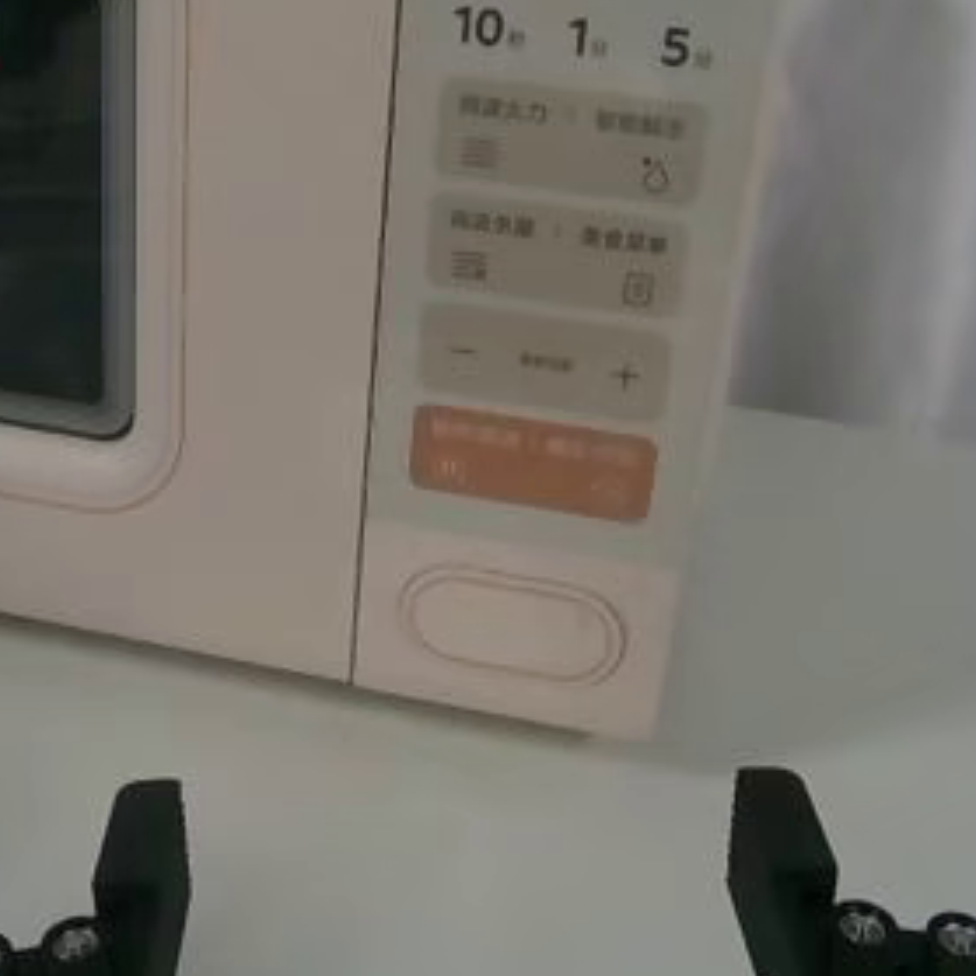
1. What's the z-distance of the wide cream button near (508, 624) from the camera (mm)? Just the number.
351
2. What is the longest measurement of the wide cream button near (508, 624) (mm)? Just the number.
57
